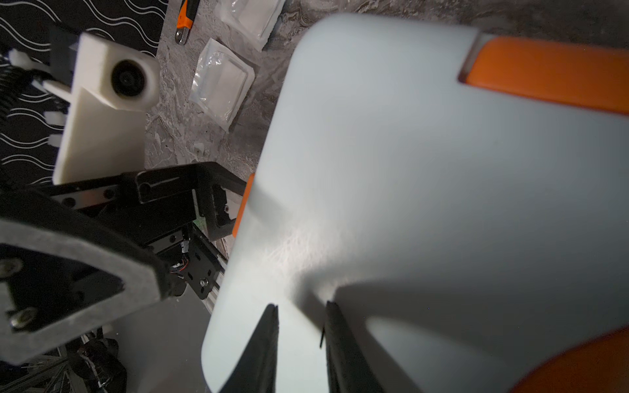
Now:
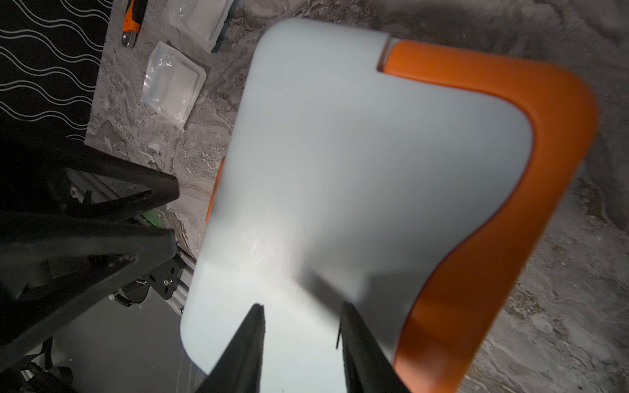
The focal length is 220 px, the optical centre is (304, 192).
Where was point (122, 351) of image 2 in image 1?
[160, 337]
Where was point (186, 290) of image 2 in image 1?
[217, 294]
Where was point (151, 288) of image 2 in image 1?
[189, 285]
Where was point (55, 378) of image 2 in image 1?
[104, 347]
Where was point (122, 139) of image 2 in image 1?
[170, 135]
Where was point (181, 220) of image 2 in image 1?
hidden
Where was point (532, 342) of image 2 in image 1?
out of view
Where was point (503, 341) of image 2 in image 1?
out of view
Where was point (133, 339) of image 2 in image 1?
[170, 329]
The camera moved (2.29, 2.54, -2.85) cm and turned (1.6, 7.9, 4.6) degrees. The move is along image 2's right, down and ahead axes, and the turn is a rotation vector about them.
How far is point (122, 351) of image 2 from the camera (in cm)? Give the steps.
In image 1: (160, 337)
Lens distortion: small, but non-square pixels can throw off triangulation
Depth by eye ≈ 41.9 cm
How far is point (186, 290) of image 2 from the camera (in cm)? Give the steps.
In image 1: (217, 294)
Lens distortion: small, but non-square pixels can throw off triangulation
Depth by eye ≈ 35.5 cm
